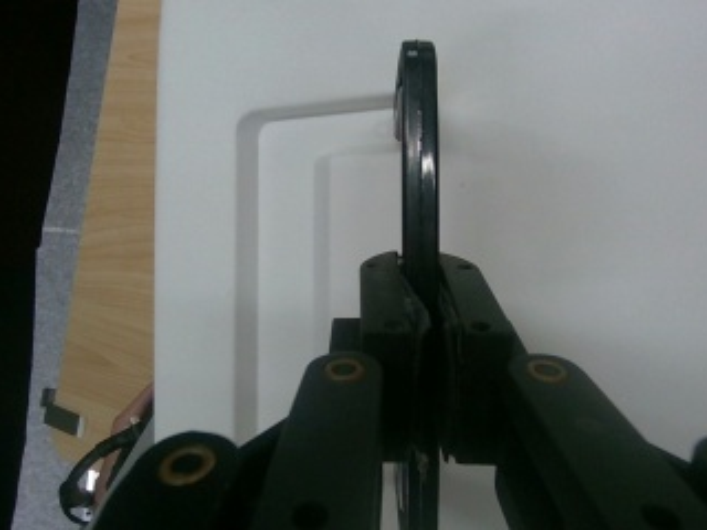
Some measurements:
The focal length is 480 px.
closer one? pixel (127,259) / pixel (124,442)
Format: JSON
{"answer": "pixel (124,442)"}
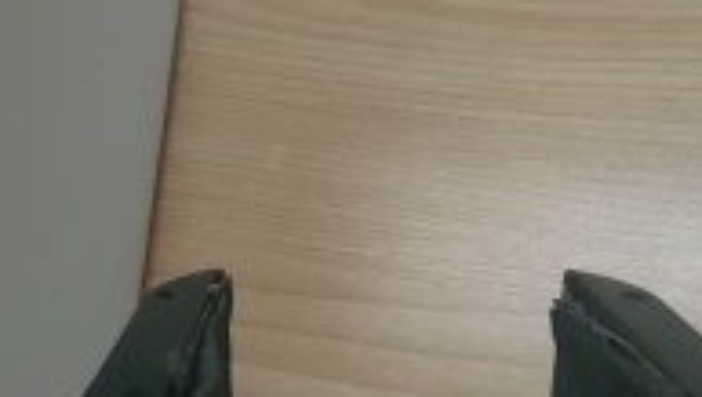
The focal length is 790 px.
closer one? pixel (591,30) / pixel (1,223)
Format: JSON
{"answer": "pixel (1,223)"}
